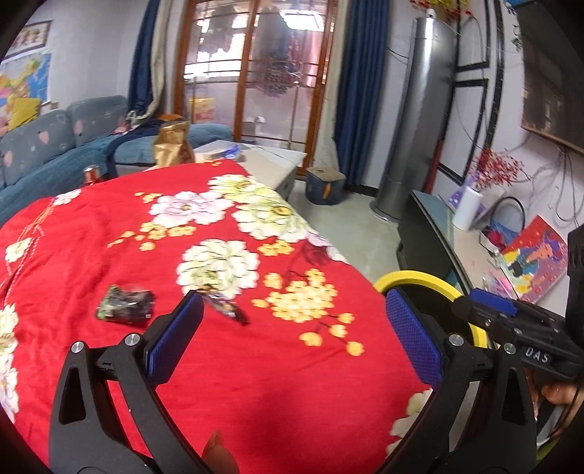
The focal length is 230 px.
spatial distance the surface at column 112, row 159 to the surface at column 315, row 323:
204.1 cm.
nearer of the surface at column 112, row 159 and the surface at column 315, row 323:
The surface at column 315, row 323.
distance camera to the surface at column 231, row 58:
180.8 cm.
depth of the surface at column 430, row 324:
7.6 cm.
the surface at column 214, row 339 depth from viewpoint:
20.0 cm.
the surface at column 456, row 338 depth value:
6.2 cm.
